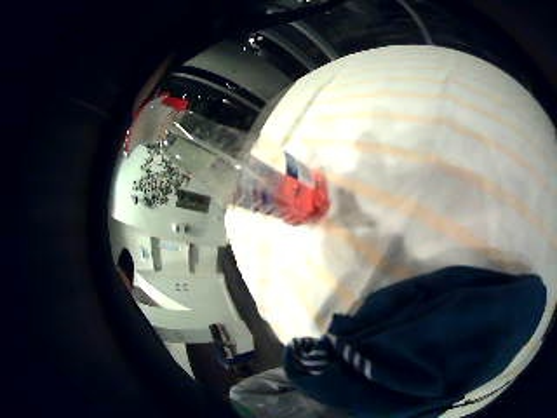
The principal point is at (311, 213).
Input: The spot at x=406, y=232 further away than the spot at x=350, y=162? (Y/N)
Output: N
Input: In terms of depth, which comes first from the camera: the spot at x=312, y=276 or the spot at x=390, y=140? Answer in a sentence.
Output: Checking the spot at x=312, y=276 against the spot at x=390, y=140, the one with less depth is the spot at x=390, y=140.
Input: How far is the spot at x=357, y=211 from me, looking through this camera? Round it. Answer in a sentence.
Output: The spot at x=357, y=211 is at a depth of 7in.
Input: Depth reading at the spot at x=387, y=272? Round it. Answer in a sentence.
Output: From the lens, the spot at x=387, y=272 is about 5in away.
